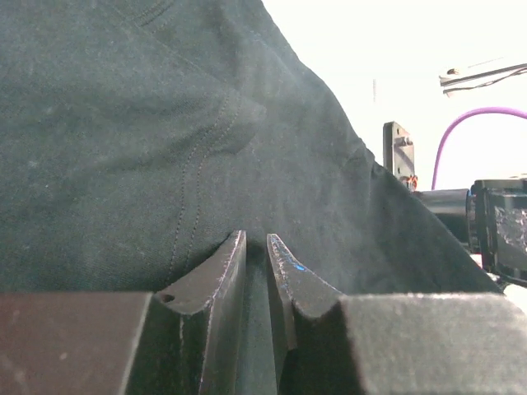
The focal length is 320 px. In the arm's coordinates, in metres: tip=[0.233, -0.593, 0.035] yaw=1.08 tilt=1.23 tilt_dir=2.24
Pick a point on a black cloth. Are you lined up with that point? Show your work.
Black cloth: pixel (167, 125)
Spot straight below the gripper: (249, 239)
Offset right in the image ≈ -0.049 m
Offset up in the image ≈ 0.040 m
Image right, in the arm's axes = (cos(yaw), sin(yaw)) = (cos(1.08), sin(1.08)) = (0.471, 0.882)
Image up, in the arm's axes = (-sin(yaw), cos(yaw)) = (-0.882, 0.471)
Move = offset right * image right + offset up * image up = -0.049 * (0.471, 0.882) + 0.040 * (-0.882, 0.471) = (-0.058, -0.024) m
Target = tip + move = (0.233, -0.593) + (-0.058, -0.024) = (0.175, -0.617) m
Length of the move = sqrt((-0.058)^2 + (-0.024)^2) = 0.063 m
Lined up (within 0.02 m)? 0.063 >= 0.02, so no
